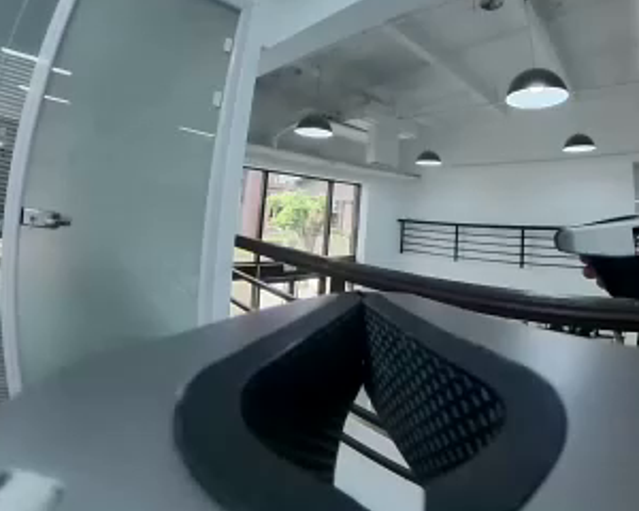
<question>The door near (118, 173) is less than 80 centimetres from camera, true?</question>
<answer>no</answer>
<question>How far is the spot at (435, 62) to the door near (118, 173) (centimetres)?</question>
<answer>About 391.5 centimetres.</answer>
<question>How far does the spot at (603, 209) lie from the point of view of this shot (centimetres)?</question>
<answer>451.8 centimetres.</answer>
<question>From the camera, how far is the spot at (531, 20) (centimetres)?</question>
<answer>Around 239.8 centimetres.</answer>
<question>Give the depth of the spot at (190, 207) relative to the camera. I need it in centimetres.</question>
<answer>Roughly 159.2 centimetres.</answer>
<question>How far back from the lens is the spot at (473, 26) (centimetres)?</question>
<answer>The depth is 285.5 centimetres.</answer>
